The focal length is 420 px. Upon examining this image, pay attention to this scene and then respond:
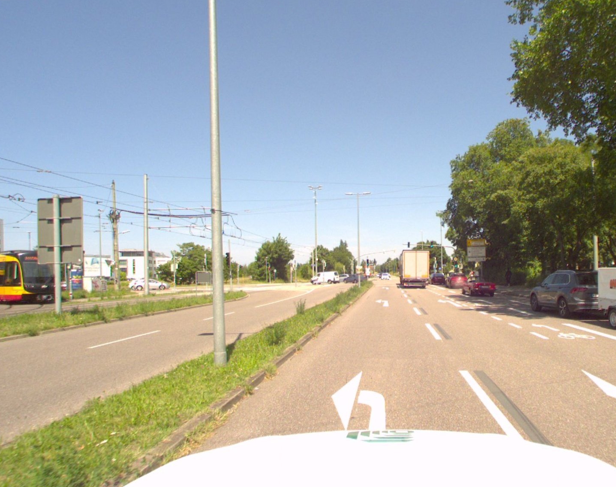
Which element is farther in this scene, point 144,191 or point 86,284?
point 86,284

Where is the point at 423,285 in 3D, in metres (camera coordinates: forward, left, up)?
(38.85, -11.40, -3.99)

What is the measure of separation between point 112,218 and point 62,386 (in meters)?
40.7

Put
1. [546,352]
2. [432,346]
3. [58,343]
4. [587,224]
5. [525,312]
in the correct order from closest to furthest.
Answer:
[546,352] → [432,346] → [58,343] → [525,312] → [587,224]

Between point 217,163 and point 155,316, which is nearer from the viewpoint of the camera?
point 217,163

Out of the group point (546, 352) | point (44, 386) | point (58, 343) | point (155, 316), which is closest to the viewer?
point (44, 386)

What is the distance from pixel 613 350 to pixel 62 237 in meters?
17.8

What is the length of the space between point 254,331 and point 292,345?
11.4 feet

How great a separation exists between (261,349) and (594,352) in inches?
250

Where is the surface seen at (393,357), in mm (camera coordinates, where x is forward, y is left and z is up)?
(7352, -1596, -2064)

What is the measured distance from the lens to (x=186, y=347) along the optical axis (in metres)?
9.50

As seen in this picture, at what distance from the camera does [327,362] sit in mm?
7195

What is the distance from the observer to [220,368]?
649 centimetres

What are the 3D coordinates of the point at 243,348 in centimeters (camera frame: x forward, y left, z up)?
(820, 117, -201)

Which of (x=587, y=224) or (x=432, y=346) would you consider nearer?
(x=432, y=346)

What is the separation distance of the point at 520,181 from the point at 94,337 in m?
28.4

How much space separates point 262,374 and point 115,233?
4195 centimetres

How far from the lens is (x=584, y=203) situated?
2424 cm

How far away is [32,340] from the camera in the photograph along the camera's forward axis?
12.6m

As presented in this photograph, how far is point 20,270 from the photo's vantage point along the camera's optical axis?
35.0 metres

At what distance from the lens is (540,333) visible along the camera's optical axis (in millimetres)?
9477

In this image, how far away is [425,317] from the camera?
13915 millimetres

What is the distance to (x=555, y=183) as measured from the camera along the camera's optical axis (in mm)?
32408
